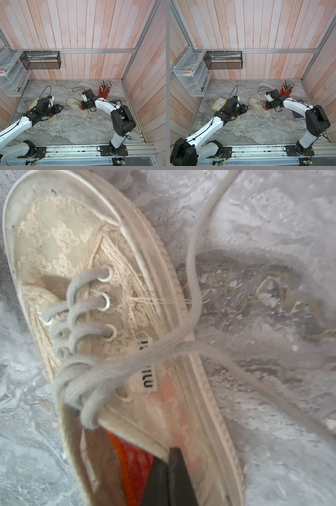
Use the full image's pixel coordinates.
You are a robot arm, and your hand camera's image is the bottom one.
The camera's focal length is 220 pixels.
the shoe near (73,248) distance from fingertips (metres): 0.123
